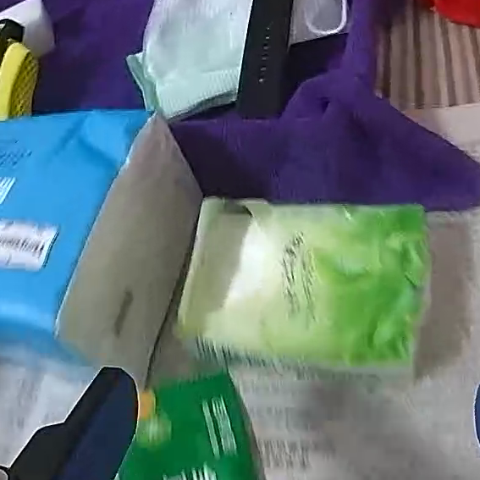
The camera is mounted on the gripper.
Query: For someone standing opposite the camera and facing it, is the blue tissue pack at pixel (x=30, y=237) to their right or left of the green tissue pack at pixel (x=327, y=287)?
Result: Right.
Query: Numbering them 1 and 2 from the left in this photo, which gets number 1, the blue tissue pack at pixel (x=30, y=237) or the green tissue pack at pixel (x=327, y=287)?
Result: The blue tissue pack.
